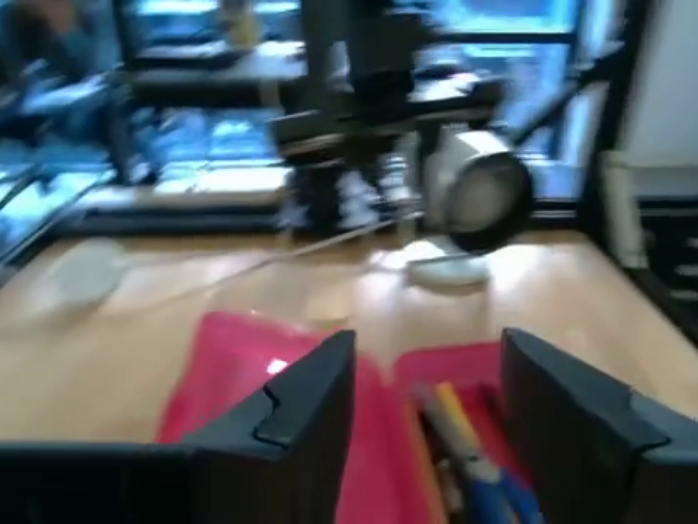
Work out whether the point at (71, 139) or the point at (384, 389) is the more distant one.
A. the point at (71, 139) B. the point at (384, 389)
Answer: A. the point at (71, 139)
What's the depth to the point at (39, 402)?
A. 38.9 centimetres B. 22.3 centimetres
Answer: A. 38.9 centimetres
Along the viewing direction, how far away is the point at (252, 181)?
A. 41.3 centimetres B. 77.1 centimetres
Answer: B. 77.1 centimetres
How long would a straight line from the point at (384, 389) to the point at (114, 115) be?
A. 220.0 centimetres B. 103.3 centimetres
Answer: A. 220.0 centimetres
Work out how far the point at (114, 115) is from the camera's viewpoint.
A. 463.6 centimetres B. 212.1 centimetres C. 313.6 centimetres D. 143.4 centimetres
Answer: B. 212.1 centimetres
